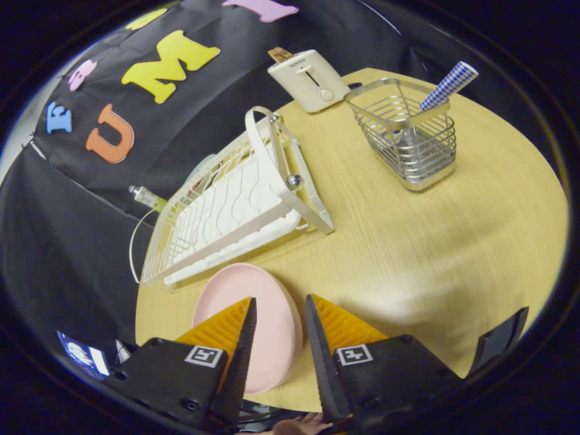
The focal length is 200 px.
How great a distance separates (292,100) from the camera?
0.596m

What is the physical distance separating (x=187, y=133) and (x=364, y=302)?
33.25 inches

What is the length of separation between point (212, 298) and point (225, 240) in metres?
0.120

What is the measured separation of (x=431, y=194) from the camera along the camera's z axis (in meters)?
0.163

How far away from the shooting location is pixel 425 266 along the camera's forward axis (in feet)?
0.432

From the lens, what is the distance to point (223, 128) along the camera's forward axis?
663 mm

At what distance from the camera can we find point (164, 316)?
34.4cm

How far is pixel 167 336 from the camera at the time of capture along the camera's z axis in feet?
0.968

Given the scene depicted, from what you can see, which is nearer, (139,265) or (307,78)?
(307,78)

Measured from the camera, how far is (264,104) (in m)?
0.602

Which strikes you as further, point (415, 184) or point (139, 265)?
point (139, 265)

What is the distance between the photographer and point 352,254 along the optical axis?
0.601 ft

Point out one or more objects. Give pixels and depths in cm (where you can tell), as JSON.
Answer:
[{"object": "wire basket", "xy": [409, 139]}, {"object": "table", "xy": [434, 254], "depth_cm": 13.2}]

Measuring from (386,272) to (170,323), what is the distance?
0.446m

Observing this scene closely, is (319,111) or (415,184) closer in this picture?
(415,184)

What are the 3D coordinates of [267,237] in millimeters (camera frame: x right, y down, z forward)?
(-25, 26, 219)

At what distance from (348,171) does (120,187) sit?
1155 millimetres

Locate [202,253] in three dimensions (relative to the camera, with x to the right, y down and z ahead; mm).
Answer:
(-109, 51, 223)
